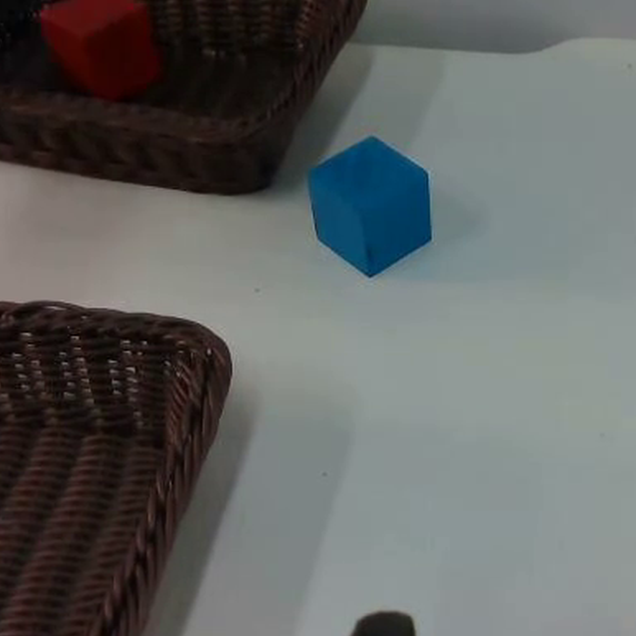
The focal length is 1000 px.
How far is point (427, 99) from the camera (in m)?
0.69
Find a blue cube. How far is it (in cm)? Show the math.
Position in the image: (369, 205)
Edge pixels: (339, 152), (405, 257)
Apparent size = √((405 − 339)² + (257 − 152)²) = 124 px
Physical size ≈ 6.8 cm
Depth = focal length × physical size ÷ apparent size = 1000 × 6.8 ÷ 124 = 54.8 cm
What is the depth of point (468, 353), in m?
0.53
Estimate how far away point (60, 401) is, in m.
0.48
